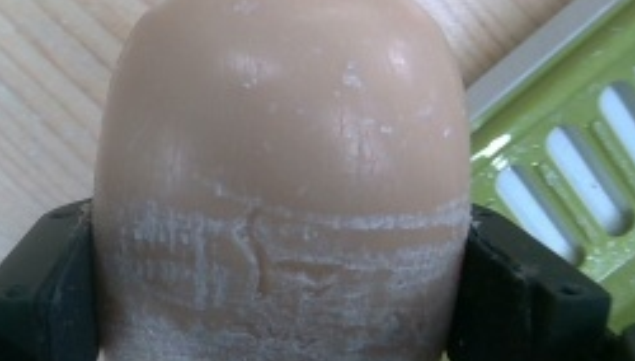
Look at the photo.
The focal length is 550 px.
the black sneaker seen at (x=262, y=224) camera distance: not in the image
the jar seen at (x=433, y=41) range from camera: not in the image
pixel of the tan oval soap bar: (x=283, y=232)
